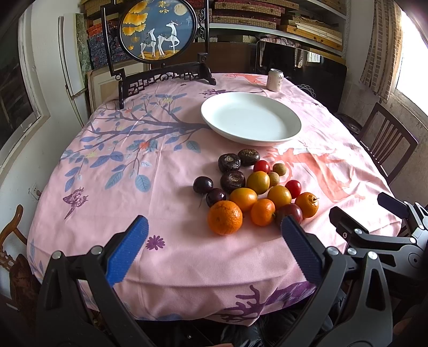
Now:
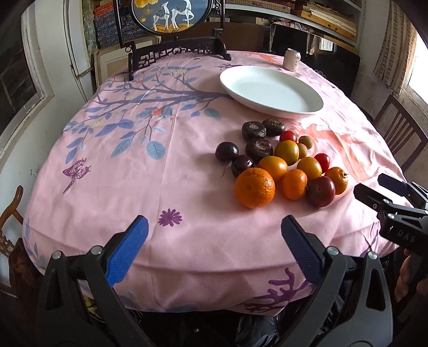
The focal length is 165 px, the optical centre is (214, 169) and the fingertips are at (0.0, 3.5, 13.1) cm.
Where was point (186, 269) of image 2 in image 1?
[167, 284]
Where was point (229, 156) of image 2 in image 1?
[204, 189]
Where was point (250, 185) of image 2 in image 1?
[219, 217]
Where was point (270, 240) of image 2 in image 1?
[236, 262]
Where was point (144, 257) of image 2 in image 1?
[134, 275]
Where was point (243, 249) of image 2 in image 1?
[212, 269]
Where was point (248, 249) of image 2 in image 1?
[216, 269]
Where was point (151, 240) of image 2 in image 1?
[139, 261]
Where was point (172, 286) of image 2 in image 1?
[158, 298]
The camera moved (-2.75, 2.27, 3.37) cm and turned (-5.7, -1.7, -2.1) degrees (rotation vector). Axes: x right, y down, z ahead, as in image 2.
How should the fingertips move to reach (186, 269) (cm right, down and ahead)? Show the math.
In image 1: (167, 284)
Lens distortion: too large to triangulate
Estimated depth: about 12.9 cm
Right of the camera: about -2.6 cm
Down from the camera: about 9.2 cm
From the fingertips = (right, down, depth) - fingertips = (-2.6, 9.2, 12.9) - (0.0, 3.5, 13.1) = (-2.6, 5.7, -0.2) cm
Would the fingertips close on that exact spot? no
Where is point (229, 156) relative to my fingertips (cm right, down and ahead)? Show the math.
In image 1: (204, 189)
Lens distortion: small
Without the rotation = (204, 189) rotated by (5.7, 1.7, 2.1) degrees = (209, 172)
Disparity in x = 209 - 229 = -20 px
Pixels from centre = 209 - 214 = -5 px
Depth = (focal length * move right - pixels from centre * move ahead) / disparity = (165 * (-2.75) - (-5) * 3.37) / (-20) = (-453.75 - (-16.85)) / (-20) = -436.9 / (-20) = 21.8 cm
Right of the camera = (x - centre x) * depth / focal length = (229 - 214) * 21.8 / 165 = 2.0 cm
Down from the camera = (y - centre y) * depth / focal length = (156 - 169) * 21.8 / 165 = -1.7 cm
From the fingertips = (right, down, depth) - fingertips = (2.0, -1.7, 21.8) - (0.0, 3.5, 13.1) = (2.0, -5.2, 8.7) cm
Would the fingertips close on that exact spot? no
